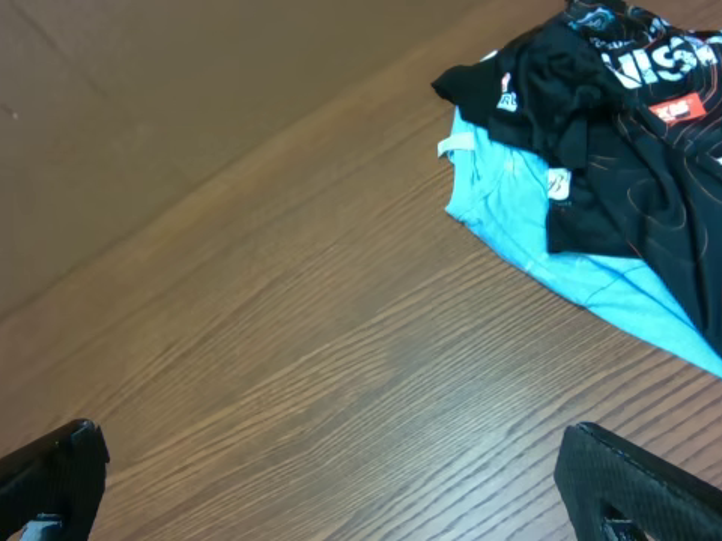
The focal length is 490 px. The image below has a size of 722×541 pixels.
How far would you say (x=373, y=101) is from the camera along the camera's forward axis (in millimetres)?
702

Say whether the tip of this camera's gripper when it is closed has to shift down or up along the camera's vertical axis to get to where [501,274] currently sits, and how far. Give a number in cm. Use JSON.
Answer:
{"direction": "up", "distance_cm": 3.1}

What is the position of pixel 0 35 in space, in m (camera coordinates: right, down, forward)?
(-0.400, -0.262, 0.511)

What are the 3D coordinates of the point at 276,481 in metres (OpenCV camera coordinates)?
(-0.081, 0.201, 0.459)

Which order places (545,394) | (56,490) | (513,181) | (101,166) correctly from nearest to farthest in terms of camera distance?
(56,490) < (545,394) < (513,181) < (101,166)

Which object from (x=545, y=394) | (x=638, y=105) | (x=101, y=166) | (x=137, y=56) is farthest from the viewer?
(x=101, y=166)

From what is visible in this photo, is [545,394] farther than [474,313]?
No

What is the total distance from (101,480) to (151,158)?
67.6cm

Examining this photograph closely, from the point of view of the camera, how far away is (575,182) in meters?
0.49

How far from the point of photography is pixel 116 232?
2.452ft

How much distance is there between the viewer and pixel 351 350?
1.653 ft

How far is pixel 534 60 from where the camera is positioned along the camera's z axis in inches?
22.60

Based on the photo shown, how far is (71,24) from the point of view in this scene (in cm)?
53.4

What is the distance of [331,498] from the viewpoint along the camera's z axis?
43.3 centimetres

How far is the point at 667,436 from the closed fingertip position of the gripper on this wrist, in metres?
0.37

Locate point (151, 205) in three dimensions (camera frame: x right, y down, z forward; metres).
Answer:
(-0.327, -0.102, 0.739)

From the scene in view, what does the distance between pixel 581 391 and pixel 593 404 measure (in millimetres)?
13

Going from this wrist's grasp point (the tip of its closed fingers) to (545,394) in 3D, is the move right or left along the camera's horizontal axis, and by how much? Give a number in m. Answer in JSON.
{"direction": "right", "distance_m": 0.159}

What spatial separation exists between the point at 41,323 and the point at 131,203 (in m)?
0.23

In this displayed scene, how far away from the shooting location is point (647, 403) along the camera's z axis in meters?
0.39

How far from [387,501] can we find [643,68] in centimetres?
48.1

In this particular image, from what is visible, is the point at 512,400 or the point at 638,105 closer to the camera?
the point at 512,400

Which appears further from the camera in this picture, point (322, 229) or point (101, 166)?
point (101, 166)

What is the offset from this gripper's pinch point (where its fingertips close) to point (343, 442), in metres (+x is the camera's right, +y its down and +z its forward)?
(-0.011, 0.126, 0.361)

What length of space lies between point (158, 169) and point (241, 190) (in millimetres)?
127

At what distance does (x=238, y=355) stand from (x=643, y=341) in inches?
15.75

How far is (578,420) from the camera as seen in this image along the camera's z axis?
0.40 metres
